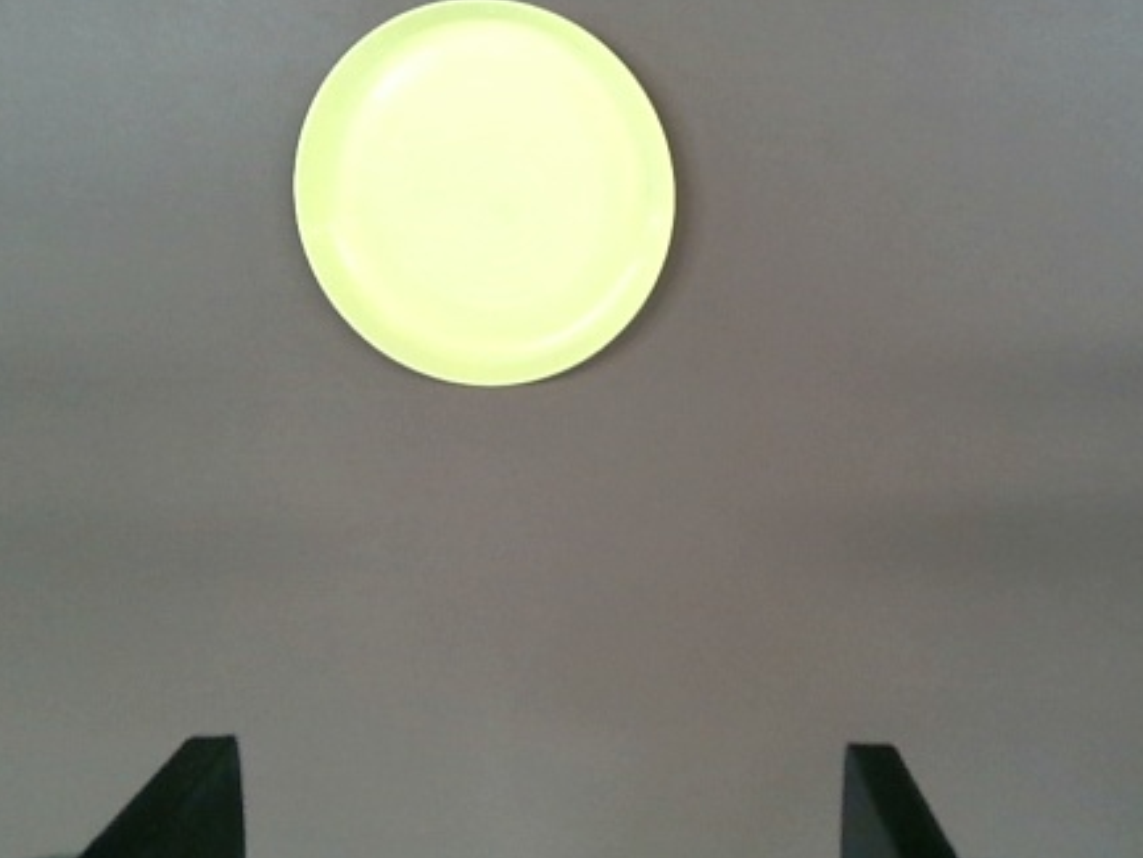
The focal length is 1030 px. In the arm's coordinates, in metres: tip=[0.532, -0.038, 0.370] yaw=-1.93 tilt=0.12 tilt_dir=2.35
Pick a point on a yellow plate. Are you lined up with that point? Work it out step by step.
Yellow plate: pixel (484, 180)
Spot straight below the gripper: (629, 353)
Gap right in the picture ≈ -0.070 m
Gap up in the picture ≈ 0.087 m
Picture right, in the arm's axes = (cos(yaw), sin(yaw)) = (cos(-1.93), sin(-1.93)) = (-0.352, -0.936)
Picture up, in the arm's axes = (-sin(yaw), cos(yaw)) = (0.936, -0.352)
Move = gap right * picture right + gap up * picture up = -0.070 * (-0.352, -0.936) + 0.087 * (0.936, -0.352) = (0.106, 0.035) m
Goal = tip + move = (0.532, -0.038) + (0.106, 0.035) = (0.638, -0.003) m
Distance to move = sqrt(0.106^2 + 0.035^2) = 0.112 m
Lined up (within 0.02 m)? 0.112 >= 0.02, so no
